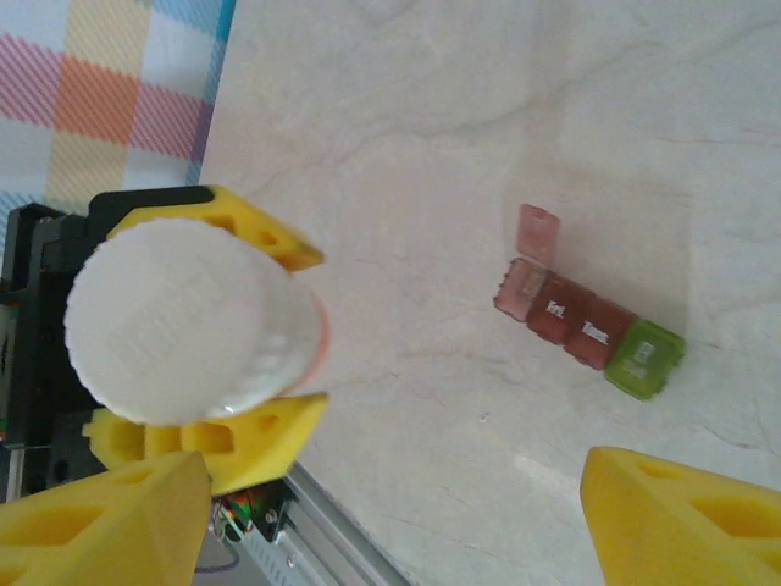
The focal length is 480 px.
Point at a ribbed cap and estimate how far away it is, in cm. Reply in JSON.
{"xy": [184, 320], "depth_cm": 9.3}
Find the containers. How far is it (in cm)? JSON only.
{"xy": [588, 327], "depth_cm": 28.8}
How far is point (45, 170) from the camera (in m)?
0.591
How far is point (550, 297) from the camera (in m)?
0.305
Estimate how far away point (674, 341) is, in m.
0.258
